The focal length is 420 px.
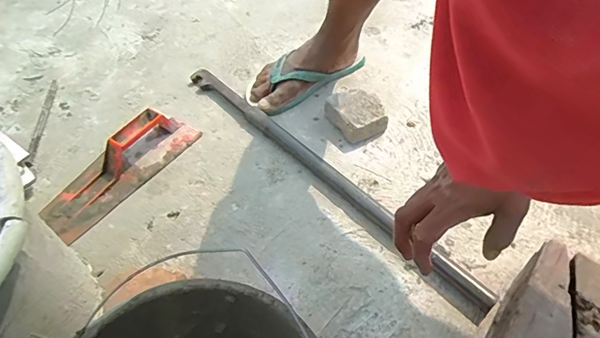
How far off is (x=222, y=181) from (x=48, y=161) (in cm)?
24.7

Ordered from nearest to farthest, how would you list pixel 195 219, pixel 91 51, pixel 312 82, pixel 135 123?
pixel 195 219 < pixel 135 123 < pixel 312 82 < pixel 91 51

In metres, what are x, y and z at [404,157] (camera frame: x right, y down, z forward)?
(0.143, -0.016, 0.582)

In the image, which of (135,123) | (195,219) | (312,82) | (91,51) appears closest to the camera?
(195,219)

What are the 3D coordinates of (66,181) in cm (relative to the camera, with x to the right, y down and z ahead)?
(-31.7, 1.7, 57.3)

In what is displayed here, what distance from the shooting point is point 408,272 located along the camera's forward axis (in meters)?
0.466

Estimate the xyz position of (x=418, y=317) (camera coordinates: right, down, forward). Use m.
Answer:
(0.122, 0.152, 0.434)

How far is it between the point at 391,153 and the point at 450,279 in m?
0.196

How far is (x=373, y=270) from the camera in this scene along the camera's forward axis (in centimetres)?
46.8

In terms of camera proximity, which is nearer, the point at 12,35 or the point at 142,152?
the point at 142,152

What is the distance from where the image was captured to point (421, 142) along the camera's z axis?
1.969 ft

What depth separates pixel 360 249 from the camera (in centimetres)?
48.6

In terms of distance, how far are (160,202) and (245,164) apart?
4.80 inches

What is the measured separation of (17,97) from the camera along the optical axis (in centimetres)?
69.6

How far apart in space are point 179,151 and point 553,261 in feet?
1.541

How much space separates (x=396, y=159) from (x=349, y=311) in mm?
229

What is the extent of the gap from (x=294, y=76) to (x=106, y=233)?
34.8 cm

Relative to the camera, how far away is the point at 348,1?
1.913 ft

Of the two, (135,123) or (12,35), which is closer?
(135,123)

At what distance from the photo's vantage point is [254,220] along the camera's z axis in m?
0.516

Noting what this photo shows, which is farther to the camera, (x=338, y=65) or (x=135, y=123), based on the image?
(x=338, y=65)

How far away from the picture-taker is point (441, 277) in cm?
46.1

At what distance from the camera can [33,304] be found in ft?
1.103
